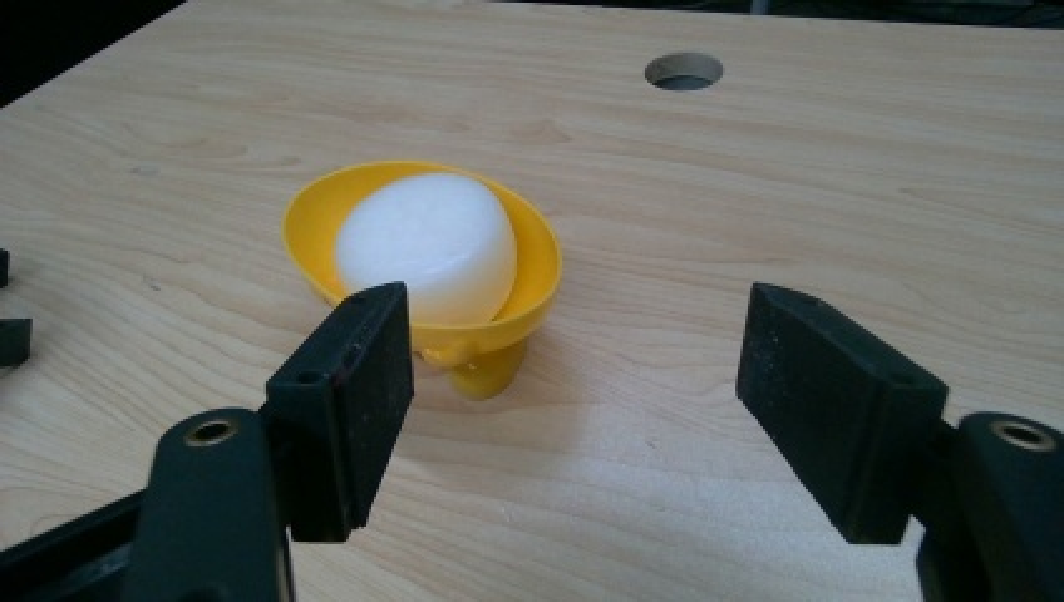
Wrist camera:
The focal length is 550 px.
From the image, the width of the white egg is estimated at 6.5 cm.
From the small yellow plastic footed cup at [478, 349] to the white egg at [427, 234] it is 4.5 cm.
